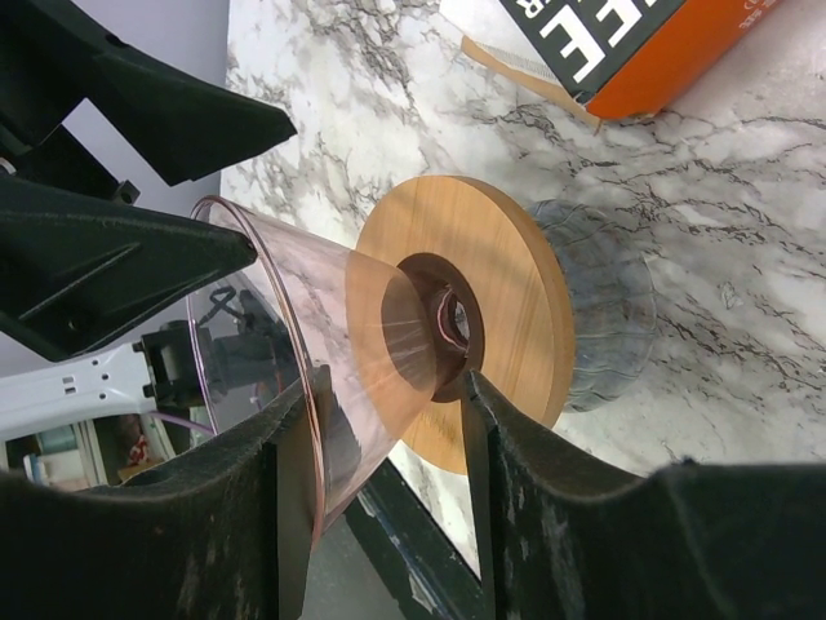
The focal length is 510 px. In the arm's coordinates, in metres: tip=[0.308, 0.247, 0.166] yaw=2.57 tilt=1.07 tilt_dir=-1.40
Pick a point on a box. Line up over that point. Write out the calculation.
Box: at (624, 57)
Where the gripper would land: (397, 380)
Gap right in the image ≈ 0.010 m
Gap up in the image ≈ 0.104 m
Image right, in the arm's axes = (cos(yaw), sin(yaw)) = (cos(2.57), sin(2.57)) = (-0.841, 0.541)
Image up, in the arm's axes = (-sin(yaw), cos(yaw)) = (-0.541, -0.841)
Move = gap right × image right + gap up × image up = 0.010 × (-0.841, 0.541) + 0.104 × (-0.541, -0.841) = (-0.065, -0.082) m
Goal = tip + move = (0.308, 0.247) + (-0.065, -0.082) = (0.243, 0.165) m
Length of the move = √((-0.065)² + (-0.082)²) = 0.105 m
Lined up to begin with (within 0.02 m)? 0.105 ≥ 0.02, so no
